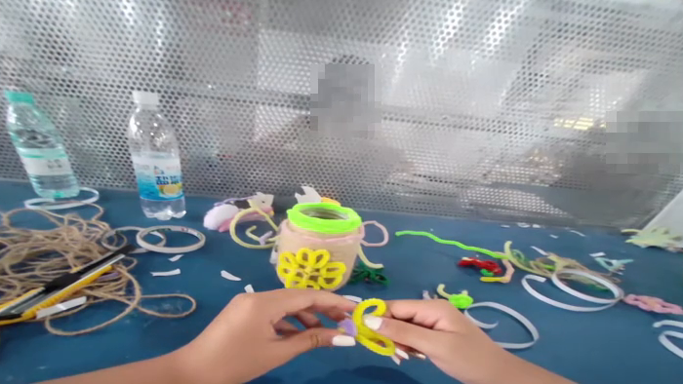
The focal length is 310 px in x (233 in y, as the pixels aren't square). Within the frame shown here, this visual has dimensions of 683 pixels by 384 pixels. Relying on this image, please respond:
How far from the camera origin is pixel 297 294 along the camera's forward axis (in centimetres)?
19.5

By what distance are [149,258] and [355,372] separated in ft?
1.015

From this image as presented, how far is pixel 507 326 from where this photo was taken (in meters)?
0.323

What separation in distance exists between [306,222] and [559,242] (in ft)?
2.081

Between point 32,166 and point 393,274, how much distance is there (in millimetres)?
638

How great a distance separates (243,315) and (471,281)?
0.364 m

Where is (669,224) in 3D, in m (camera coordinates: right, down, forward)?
(0.771, 0.108, 0.793)

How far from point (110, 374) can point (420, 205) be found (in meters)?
0.716

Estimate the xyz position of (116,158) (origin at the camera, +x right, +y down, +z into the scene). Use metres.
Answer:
(-0.451, -0.088, 0.627)

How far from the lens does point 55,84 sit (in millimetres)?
639

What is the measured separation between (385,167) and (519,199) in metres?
0.396

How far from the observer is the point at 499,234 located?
694 millimetres

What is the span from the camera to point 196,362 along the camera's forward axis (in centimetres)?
15.0

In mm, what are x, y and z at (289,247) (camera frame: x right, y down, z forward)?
(-54, 74, 311)

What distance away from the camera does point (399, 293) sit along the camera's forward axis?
366 mm

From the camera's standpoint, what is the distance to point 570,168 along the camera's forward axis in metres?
1.121

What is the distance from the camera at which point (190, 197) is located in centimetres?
65.7

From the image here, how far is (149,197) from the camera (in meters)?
0.481
